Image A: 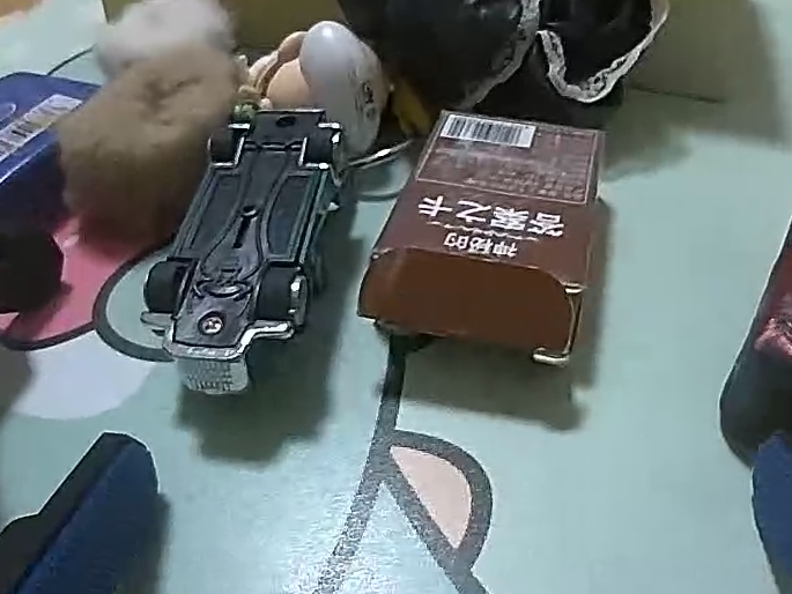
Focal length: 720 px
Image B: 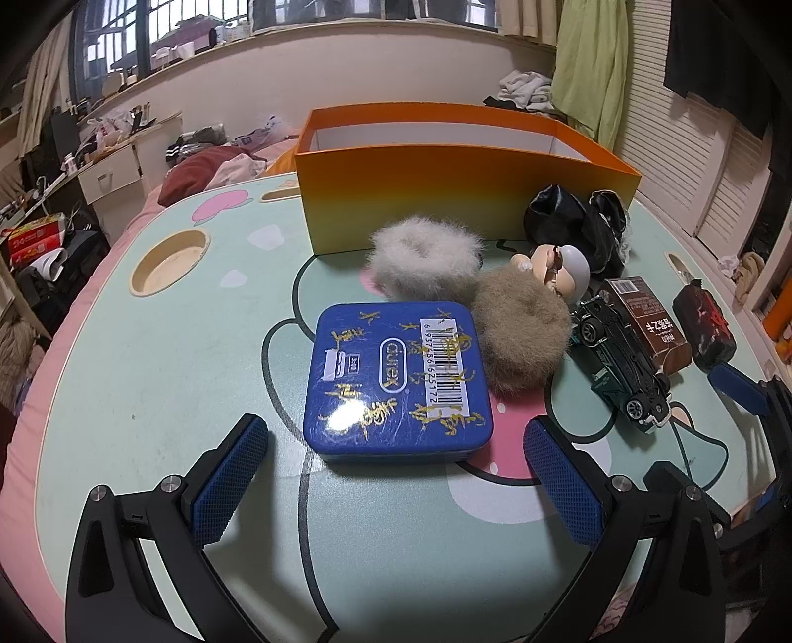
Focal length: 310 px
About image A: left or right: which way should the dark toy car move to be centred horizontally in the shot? right
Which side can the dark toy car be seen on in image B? right
